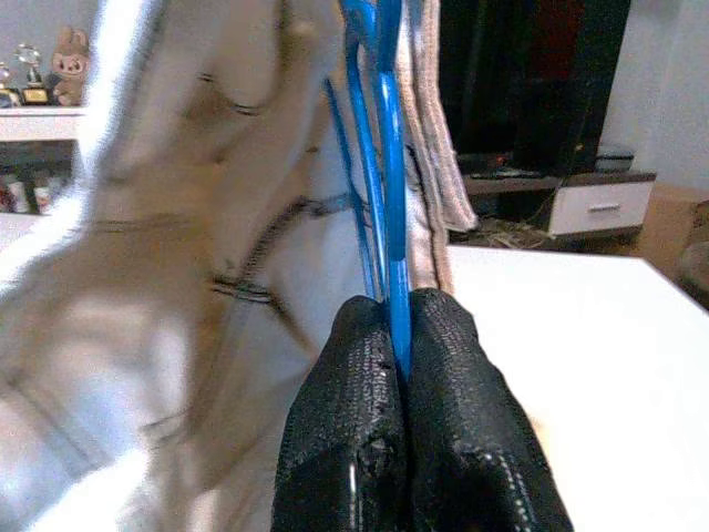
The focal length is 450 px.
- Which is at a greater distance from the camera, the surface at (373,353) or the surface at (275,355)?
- My answer is the surface at (275,355).
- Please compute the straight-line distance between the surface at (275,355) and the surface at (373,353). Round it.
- ~10 centimeters
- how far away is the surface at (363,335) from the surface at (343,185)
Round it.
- 8 centimeters
